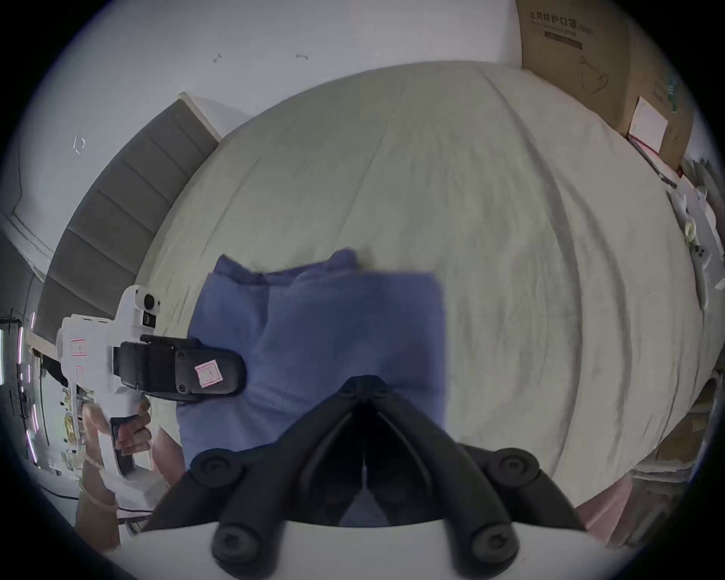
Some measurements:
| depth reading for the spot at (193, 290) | 26.3cm |
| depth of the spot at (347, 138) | 29.0cm |
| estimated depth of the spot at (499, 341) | 13.0cm |
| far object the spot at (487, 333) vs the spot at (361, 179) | The spot at (361, 179) |
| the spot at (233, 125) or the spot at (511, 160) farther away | The spot at (233, 125) |
